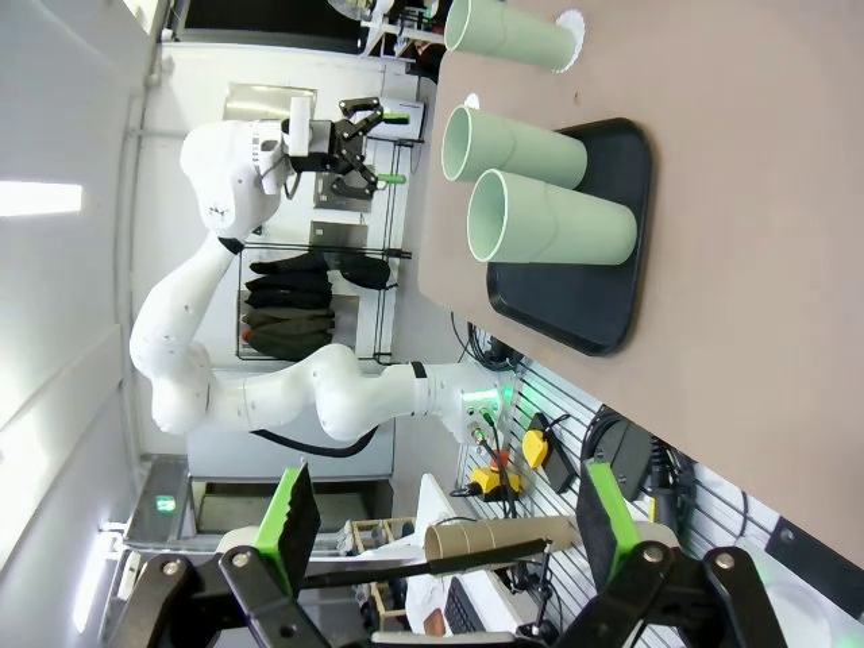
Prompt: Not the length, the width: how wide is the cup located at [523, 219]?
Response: Roughly 2.8 inches

